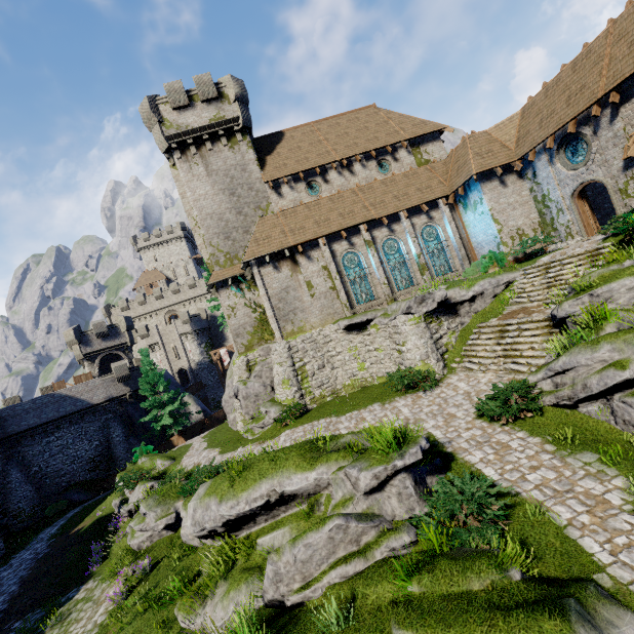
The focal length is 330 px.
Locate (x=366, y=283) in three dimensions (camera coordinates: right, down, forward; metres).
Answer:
(3.41, -2.31, 22.53)

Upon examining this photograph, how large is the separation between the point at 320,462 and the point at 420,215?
19008 mm

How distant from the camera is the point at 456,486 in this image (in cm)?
785

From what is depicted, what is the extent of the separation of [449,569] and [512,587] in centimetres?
95

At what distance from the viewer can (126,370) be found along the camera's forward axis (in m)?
35.5

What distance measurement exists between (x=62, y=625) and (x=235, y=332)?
53.3 feet

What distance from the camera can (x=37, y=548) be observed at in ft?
73.8

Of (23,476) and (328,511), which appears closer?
(328,511)

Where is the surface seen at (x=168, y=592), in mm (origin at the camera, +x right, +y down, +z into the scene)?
(-5024, 9315, 11138)

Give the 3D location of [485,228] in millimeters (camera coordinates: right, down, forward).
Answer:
(10925, -5773, 21330)

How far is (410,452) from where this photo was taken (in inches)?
311

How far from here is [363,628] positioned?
17.8 ft

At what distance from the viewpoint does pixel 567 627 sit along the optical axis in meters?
4.14

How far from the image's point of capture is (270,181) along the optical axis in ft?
80.8

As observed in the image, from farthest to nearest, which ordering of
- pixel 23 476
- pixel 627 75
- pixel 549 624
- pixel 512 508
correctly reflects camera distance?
pixel 23 476, pixel 627 75, pixel 512 508, pixel 549 624

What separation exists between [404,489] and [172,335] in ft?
174

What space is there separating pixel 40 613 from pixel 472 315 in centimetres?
2454

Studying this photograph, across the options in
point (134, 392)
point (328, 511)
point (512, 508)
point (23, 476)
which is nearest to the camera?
point (512, 508)

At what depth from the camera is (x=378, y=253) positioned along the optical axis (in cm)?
2265

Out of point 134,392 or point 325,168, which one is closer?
point 325,168

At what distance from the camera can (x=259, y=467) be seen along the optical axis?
36.0ft

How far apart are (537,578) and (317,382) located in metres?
15.6

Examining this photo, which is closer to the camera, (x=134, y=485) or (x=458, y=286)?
(x=458, y=286)
